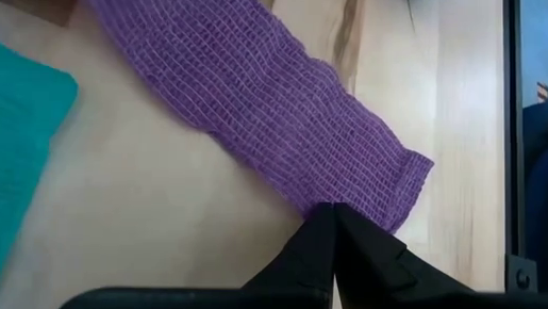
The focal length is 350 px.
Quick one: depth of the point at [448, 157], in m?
0.139
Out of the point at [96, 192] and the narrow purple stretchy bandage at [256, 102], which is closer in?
point at [96, 192]
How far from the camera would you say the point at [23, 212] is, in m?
0.073
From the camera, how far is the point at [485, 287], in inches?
5.4
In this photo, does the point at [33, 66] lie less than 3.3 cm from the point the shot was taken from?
Nope
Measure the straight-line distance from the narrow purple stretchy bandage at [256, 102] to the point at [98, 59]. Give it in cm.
4.2
